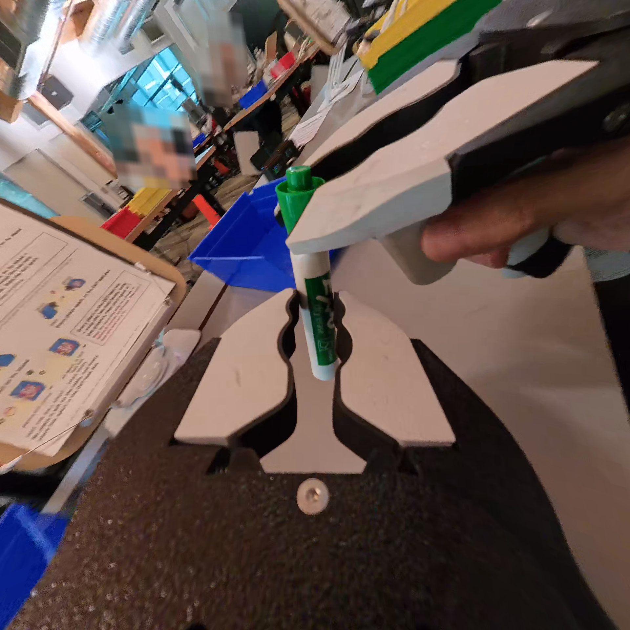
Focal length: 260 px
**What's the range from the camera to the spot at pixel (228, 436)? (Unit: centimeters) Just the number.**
6.3

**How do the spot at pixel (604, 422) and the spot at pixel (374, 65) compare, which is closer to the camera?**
spot at pixel (604, 422)

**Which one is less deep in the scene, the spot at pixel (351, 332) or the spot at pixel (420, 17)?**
spot at pixel (351, 332)

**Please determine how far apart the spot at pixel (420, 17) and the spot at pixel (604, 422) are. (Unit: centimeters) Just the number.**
81.2

